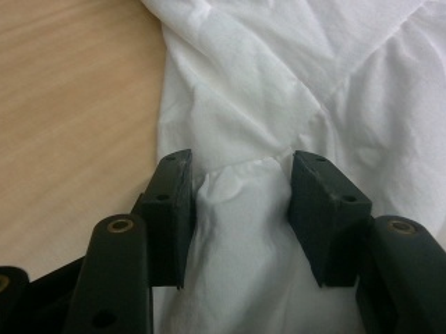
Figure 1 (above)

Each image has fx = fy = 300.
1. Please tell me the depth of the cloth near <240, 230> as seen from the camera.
The cloth near <240, 230> sits about 0.093 meters away.
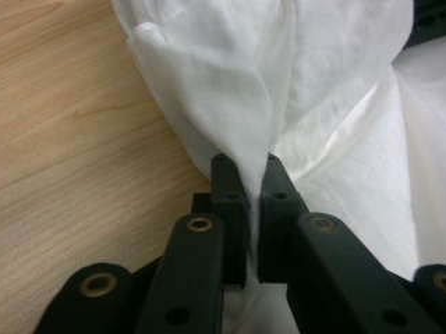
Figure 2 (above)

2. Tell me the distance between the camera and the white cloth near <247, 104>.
Looks like 0.094 meters.
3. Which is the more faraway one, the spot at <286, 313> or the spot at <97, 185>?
the spot at <97, 185>
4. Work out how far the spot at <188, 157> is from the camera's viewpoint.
Maybe 0.111 meters.
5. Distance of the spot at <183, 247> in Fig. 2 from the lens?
The depth is 0.064 meters.
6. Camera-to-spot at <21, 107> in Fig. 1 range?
The spot at <21, 107> in Fig. 1 sits about 0.131 meters away.
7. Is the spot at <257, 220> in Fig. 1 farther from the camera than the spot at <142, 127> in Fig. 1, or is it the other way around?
The spot at <142, 127> in Fig. 1 is farther.
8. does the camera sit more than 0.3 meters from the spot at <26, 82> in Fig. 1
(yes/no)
No.
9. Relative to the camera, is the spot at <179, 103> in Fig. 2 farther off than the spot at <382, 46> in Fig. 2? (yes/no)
No.
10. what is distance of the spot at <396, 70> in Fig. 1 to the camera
About 0.143 meters from the camera.
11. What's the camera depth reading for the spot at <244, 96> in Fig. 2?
Estimated at 0.094 meters.
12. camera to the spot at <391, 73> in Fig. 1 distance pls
I'd say 0.142 meters.
